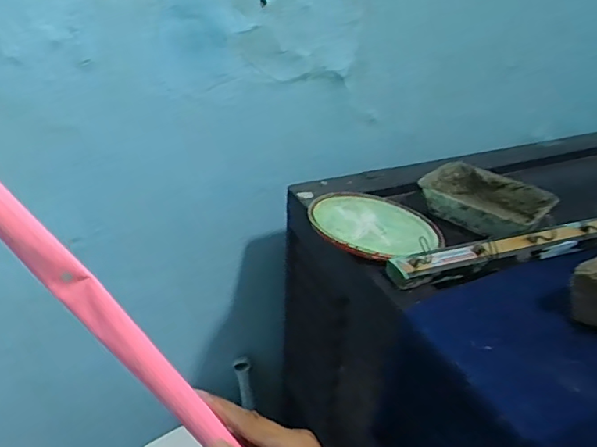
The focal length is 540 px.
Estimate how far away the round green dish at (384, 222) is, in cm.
70.4
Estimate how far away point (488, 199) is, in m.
0.721
